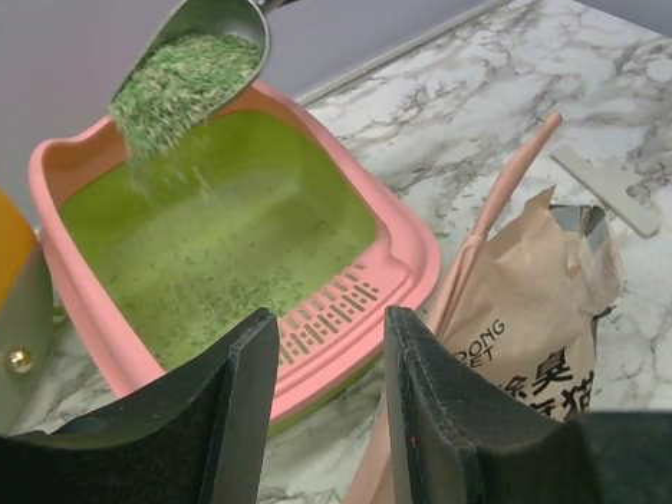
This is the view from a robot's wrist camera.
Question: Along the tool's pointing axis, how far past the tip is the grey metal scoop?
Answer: roughly 332 millimeters

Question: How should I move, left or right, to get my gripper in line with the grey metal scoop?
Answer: left

